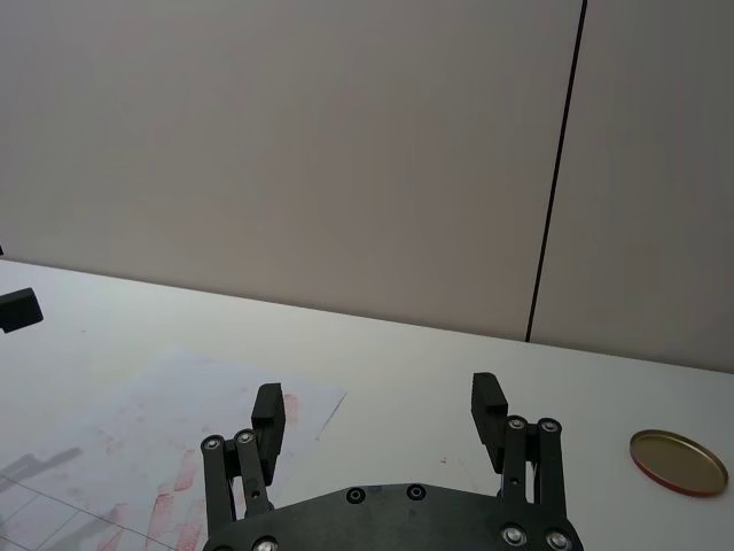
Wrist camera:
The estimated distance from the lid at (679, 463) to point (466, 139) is 33.4 cm.
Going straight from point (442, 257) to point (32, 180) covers 60.2 cm.
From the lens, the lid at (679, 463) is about 35.3 cm away.
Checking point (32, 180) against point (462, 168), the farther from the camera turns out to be point (32, 180).
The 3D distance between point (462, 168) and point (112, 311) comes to 46.0 cm.
